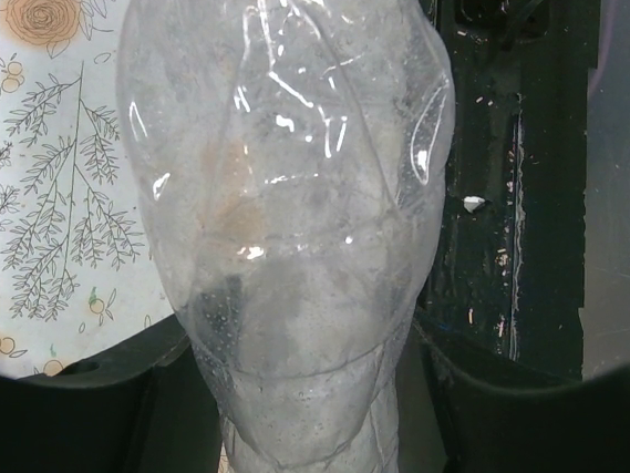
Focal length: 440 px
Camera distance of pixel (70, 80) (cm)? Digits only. 25.9
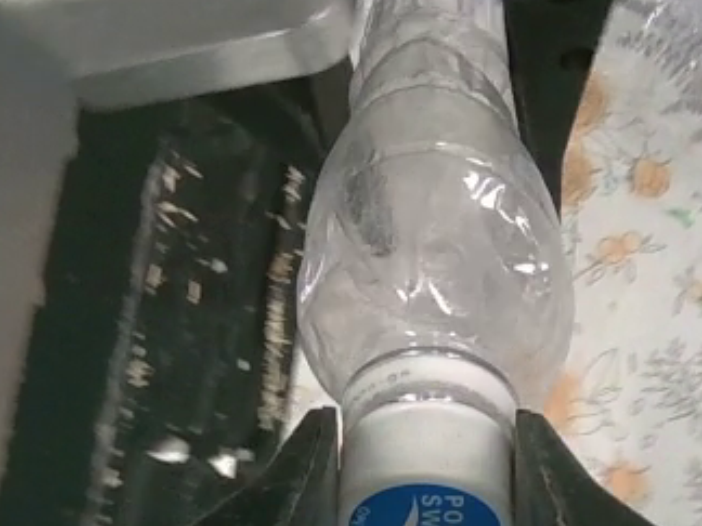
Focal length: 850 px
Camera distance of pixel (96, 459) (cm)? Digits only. 40.9
